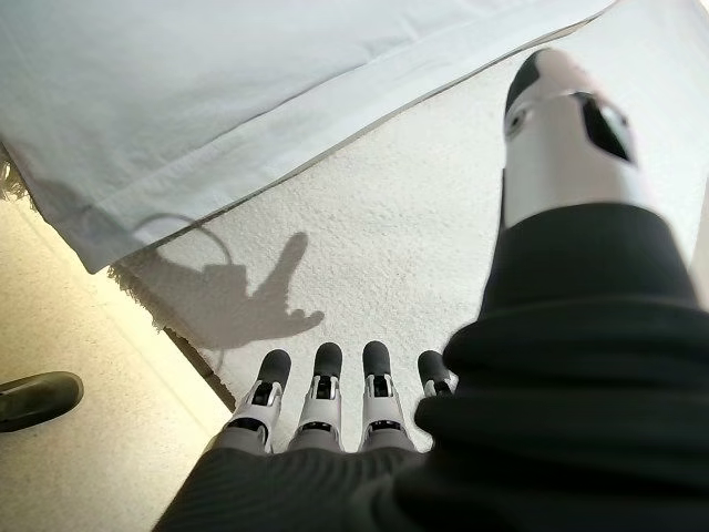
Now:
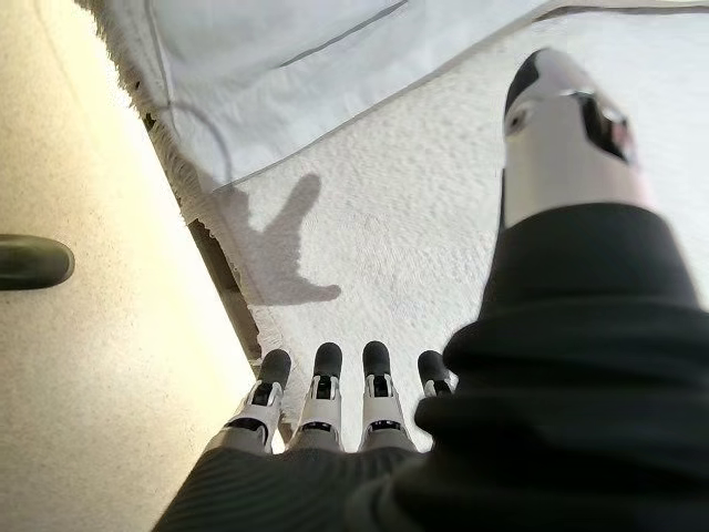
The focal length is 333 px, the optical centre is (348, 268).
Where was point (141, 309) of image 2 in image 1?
[147, 408]
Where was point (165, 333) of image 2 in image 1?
[173, 422]
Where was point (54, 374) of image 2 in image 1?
[87, 485]
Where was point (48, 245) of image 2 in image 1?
[58, 377]
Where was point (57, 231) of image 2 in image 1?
[62, 363]
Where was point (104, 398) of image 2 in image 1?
[135, 495]
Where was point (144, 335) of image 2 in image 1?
[155, 429]
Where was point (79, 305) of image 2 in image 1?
[94, 420]
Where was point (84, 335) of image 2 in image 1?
[105, 444]
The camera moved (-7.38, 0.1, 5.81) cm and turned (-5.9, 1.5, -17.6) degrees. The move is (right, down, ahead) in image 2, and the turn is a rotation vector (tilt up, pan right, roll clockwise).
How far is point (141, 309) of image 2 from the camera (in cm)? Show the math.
Same point in image 1: (147, 408)
Lens distortion: small
Corrected for the turn = (147, 408) rotated by (5.9, -1.5, 17.6) degrees = (113, 305)
Disparity in x = 113 - 141 = -28 px
Pixels from centre = 113 - 348 = -235 px
Depth = (focal length · move right - pixels from centre · move ahead) / disparity = (333 · (-7.38) - (-235) · 5.81) / (-28) = (-2457.54 - (-1365.35)) / (-28) = -1092.19 / (-28) = 39.0 cm
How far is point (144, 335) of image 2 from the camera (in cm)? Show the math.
Same point in image 1: (155, 429)
Lens distortion: small
Corrected for the turn = (155, 429) rotated by (5.9, -1.5, 17.6) degrees = (116, 327)
Disparity in x = 116 - 144 = -28 px
Pixels from centre = 116 - 348 = -232 px
Depth = (focal length · move right - pixels from centre · move ahead) / disparity = (333 · (-7.38) - (-232) · 5.81) / (-28) = (-2457.54 - (-1347.92)) / (-28) = -1109.62 / (-28) = 39.6 cm
